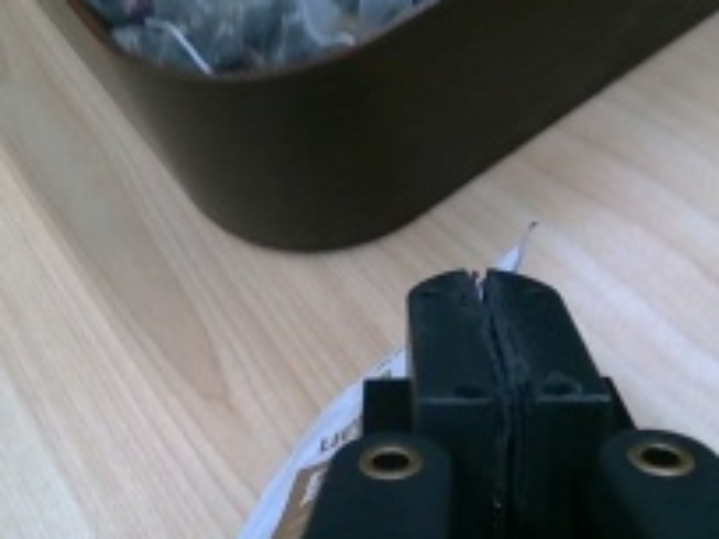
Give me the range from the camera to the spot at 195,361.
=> The camera is 18.9cm from the spot at 195,361.
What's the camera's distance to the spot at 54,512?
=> Close to 17.5cm.
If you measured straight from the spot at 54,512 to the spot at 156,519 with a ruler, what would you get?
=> Best guess: 2.4cm.
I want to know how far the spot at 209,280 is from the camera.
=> It's roughly 20.1cm from the lens.
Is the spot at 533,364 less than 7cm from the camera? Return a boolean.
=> False
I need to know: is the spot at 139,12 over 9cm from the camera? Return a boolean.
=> True
